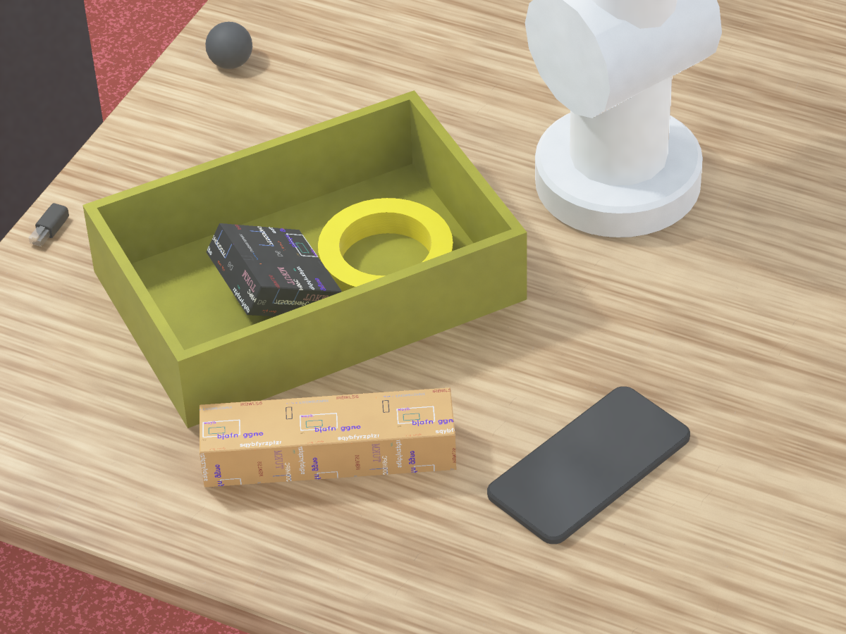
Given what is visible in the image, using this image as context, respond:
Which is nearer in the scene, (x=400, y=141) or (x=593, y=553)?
(x=593, y=553)

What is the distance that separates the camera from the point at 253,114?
7.191 feet

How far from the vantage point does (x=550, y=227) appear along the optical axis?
2.08m

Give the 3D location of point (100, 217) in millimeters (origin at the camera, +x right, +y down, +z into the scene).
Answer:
(-259, -80, 1991)

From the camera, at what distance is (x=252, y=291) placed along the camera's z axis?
1952mm

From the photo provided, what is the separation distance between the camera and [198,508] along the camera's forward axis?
186.9 cm

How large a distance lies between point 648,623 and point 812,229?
1.448ft

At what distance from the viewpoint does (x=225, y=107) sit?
220.0 cm

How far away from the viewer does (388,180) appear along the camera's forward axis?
2120mm

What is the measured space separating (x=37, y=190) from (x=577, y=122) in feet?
3.24

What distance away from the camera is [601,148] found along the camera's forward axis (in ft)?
6.68

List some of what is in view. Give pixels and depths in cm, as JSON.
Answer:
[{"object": "phone", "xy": [588, 464], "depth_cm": 187.7}, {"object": "plug", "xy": [48, 224], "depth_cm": 207.9}]

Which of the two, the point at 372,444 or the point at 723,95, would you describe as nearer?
the point at 372,444

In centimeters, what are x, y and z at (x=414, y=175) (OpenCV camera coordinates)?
(-0.7, -12.1, 212.3)

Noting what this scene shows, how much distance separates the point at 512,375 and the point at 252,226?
0.25 m

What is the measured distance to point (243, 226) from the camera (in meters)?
2.01

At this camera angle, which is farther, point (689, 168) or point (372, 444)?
point (689, 168)

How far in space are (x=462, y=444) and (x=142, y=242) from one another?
33.8 cm
